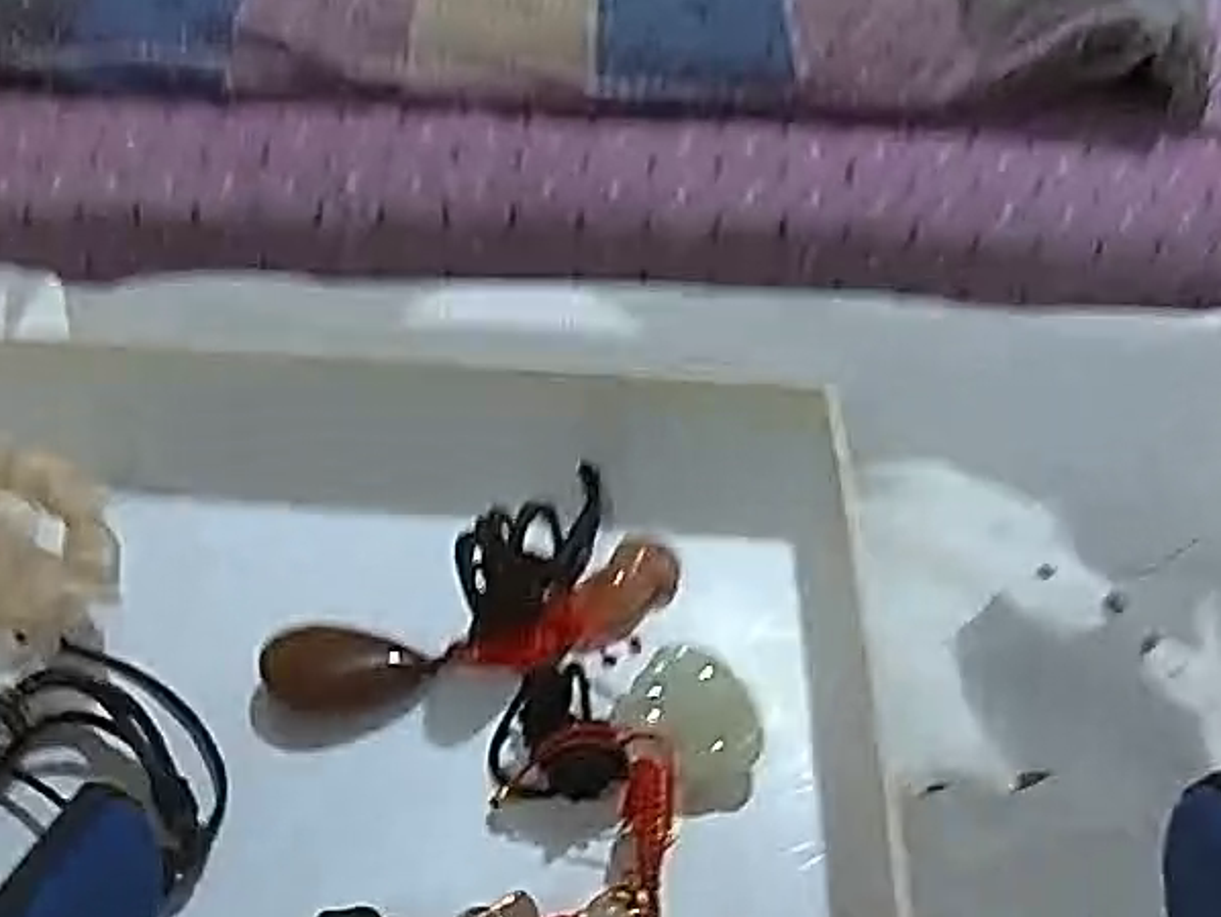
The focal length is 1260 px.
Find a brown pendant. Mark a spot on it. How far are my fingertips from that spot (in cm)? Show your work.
Where the fingertips would meet: at (665, 764), depth ≈ 12.9 cm
Brown pendant: at (315, 666), depth ≈ 27.2 cm
Ahead = object depth − fingertip depth = 27.2 − 12.9 = 14.3 cm
Right of the fingertips ≈ -7.7 cm
Down from the fingertips ≈ 1.9 cm
Straight-line distance = √(ahead² + right² + down²) = √(14.3² + (-7.7)² + 1.9²) = 16.4 cm
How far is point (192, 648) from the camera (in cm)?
28.3
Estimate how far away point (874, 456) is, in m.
0.348
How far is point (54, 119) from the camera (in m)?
0.987
